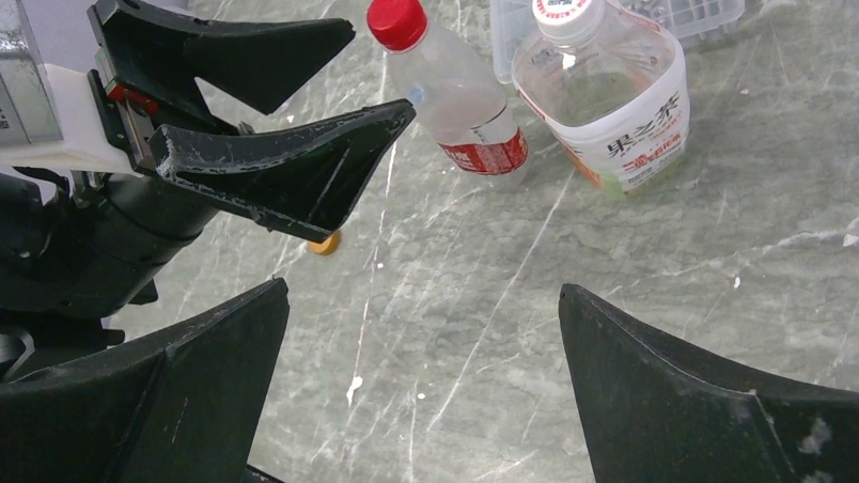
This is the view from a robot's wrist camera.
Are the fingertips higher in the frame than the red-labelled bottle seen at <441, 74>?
No.
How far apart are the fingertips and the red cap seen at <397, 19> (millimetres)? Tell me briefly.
Looks like 173 mm.
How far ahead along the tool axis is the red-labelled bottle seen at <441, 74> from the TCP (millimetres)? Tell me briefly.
About 182 mm, forward only.
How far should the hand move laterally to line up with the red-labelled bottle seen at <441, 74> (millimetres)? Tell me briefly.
From here, 7 mm to the right.
